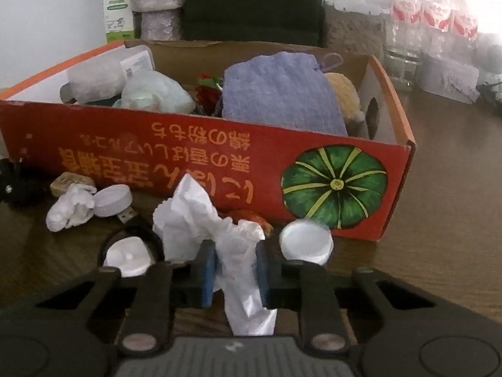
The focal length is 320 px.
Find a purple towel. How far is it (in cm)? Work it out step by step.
Position in the image: (283, 88)
Edges: (224, 80), (335, 96)
Size in pixels = √((335 − 224)² + (96 − 80)²) = 112 px
Physical size ≈ 9.9 cm
Distance = focal length × physical size / size in pixels = 320 × 9.9 / 112 = 28.3 cm
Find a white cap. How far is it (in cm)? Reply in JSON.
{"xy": [127, 254], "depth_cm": 17.0}
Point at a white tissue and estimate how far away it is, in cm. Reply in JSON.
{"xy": [72, 209], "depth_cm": 18.8}
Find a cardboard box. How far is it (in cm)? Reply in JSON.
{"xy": [240, 162], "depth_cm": 18.2}
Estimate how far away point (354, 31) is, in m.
0.48
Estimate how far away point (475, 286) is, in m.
0.15
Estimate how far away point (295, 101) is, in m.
0.26
